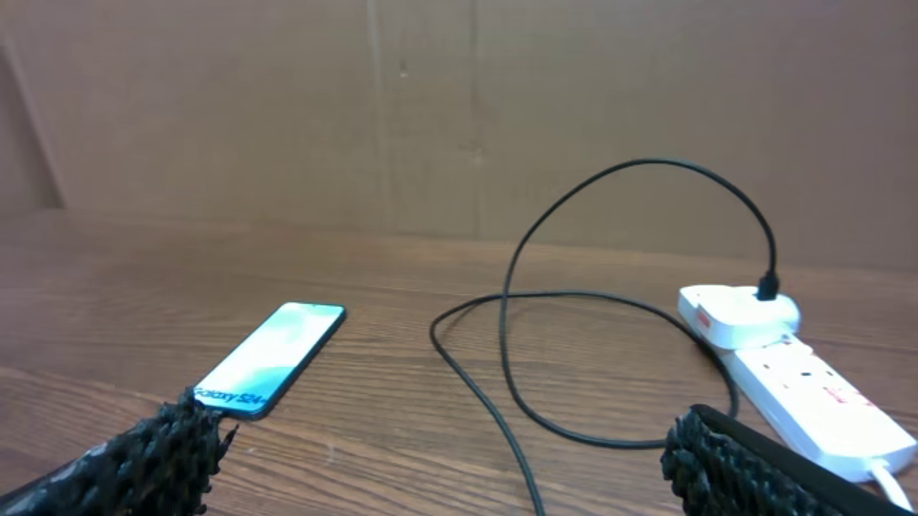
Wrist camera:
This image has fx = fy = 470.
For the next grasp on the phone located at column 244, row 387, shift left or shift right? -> left
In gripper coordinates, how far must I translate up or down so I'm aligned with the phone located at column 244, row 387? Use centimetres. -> down: 18.4
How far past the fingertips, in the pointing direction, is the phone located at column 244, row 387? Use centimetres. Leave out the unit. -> 22.7
